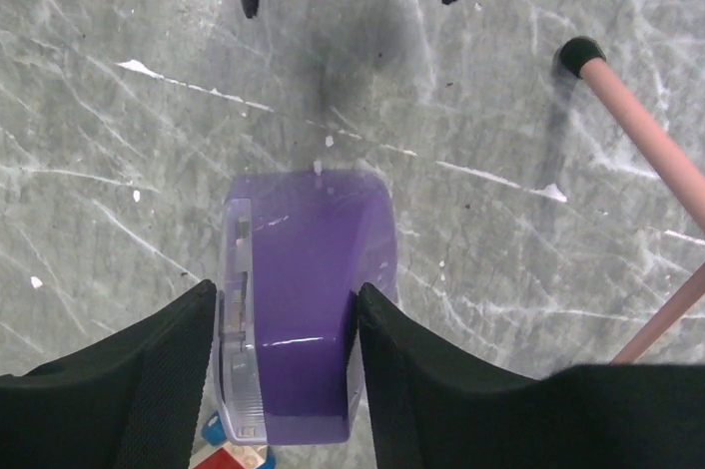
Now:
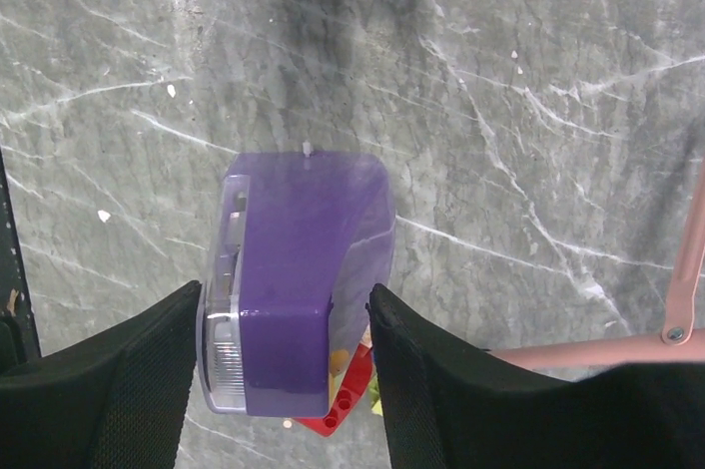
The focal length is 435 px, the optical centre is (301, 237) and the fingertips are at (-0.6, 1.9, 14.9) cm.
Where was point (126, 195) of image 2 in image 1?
[64, 271]
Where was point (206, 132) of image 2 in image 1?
[158, 241]
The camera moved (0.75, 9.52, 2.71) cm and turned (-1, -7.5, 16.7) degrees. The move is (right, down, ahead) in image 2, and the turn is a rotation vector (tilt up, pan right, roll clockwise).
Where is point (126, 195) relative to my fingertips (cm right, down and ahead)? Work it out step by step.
Match in image 1: (64, 271)
Lens distortion: small
Without the rotation = (64, 271) rotated by (1, 7.5, -16.7) degrees = (150, 317)
Parallax in y = 317 - 195 = 122 px
Pixels from centre = 317 - 237 = 80 px
Depth = (focal length * move down - pixels from centre * move ahead) / parallax = (435 * 9.52 - 80 * 2.71) / 122 = (4141.2 - 216.8) / 122 = 3924.4 / 122 = 32.2 cm
Right of the camera = (x - centre x) * depth / focal length = (126 - 301) * 32.2 / 435 = -13.0 cm
Down from the camera = (y - centre y) * depth / focal length = (195 - 237) * 32.2 / 435 = -3.1 cm
From the fingertips = (right, down, depth) - fingertips = (-13.0, -3.1, 32.2) - (-0.6, 1.9, 14.9) = (-12.4, -5.0, 17.3) cm
Is that point where the fingertips would close? no
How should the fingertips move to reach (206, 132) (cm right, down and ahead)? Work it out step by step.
Match in image 1: (158, 241)
Lens distortion: small
Without the rotation = (158, 241) rotated by (1, 7.5, -16.7) degrees = (224, 265)
Parallax in y = 265 - 132 = 133 px
Pixels from centre = 265 - 237 = 28 px
Depth = (focal length * move down - pixels from centre * move ahead) / parallax = (435 * 9.52 - 28 * 2.71) / 133 = (4141.2 - 75.88) / 133 = 4065.32 / 133 = 30.6 cm
Right of the camera = (x - centre x) * depth / focal length = (206 - 301) * 30.6 / 435 = -6.7 cm
Down from the camera = (y - centre y) * depth / focal length = (132 - 237) * 30.6 / 435 = -7.4 cm
From the fingertips = (right, down, depth) - fingertips = (-6.7, -7.4, 30.6) - (-0.6, 1.9, 14.9) = (-6.1, -9.3, 15.7) cm
Is that point where the fingertips would close? no
